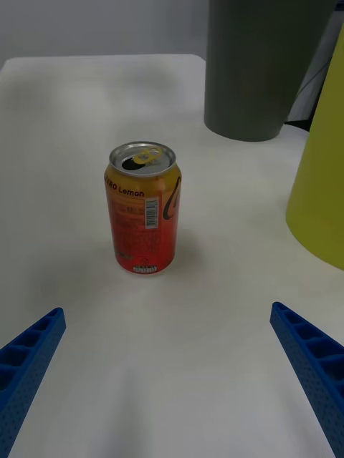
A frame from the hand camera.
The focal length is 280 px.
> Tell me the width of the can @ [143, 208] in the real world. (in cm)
Roughly 6.1 cm.
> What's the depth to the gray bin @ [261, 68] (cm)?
Estimated at 43.4 cm.
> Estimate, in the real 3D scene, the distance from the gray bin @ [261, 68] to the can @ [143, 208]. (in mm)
I get 354 mm.
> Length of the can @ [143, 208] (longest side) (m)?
Roughly 0.127 m at its longest.
